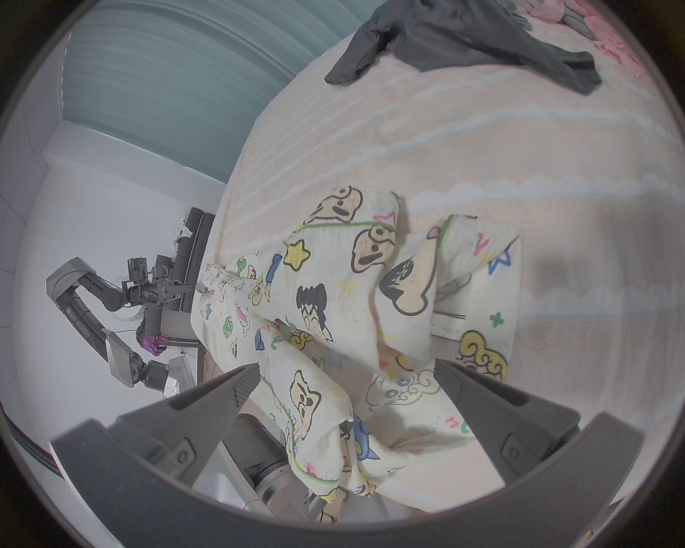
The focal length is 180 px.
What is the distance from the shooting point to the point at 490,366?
83mm

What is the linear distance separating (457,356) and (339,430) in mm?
82

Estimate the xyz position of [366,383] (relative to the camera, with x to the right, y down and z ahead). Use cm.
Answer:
(1.9, 8.7, 13.3)

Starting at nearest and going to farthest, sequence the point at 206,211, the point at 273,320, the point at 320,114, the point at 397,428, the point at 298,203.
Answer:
the point at 397,428
the point at 273,320
the point at 298,203
the point at 320,114
the point at 206,211

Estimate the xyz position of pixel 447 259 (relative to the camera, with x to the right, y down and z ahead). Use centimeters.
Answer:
(5.5, -0.8, 8.8)

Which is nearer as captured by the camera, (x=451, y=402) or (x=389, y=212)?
(x=451, y=402)

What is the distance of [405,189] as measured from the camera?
14.8 cm

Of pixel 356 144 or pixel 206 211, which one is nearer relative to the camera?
pixel 356 144

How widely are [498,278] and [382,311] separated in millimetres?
77

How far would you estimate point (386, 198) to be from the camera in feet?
0.446

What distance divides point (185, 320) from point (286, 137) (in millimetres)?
2433

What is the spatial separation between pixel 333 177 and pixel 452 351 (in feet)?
0.730

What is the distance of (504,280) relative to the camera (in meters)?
0.089

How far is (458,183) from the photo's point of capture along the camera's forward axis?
11.8cm

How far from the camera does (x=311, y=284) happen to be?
0.409 feet

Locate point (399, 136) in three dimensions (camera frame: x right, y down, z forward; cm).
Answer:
(6.1, -14.6, 16.4)

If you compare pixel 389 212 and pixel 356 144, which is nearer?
pixel 389 212

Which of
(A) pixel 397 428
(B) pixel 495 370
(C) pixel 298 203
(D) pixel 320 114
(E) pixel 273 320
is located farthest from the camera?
(D) pixel 320 114

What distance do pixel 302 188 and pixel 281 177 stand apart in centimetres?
11.1

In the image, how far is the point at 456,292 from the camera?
0.353ft

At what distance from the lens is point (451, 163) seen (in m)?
0.123

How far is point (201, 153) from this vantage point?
1.510 m

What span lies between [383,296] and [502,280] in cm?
7.7
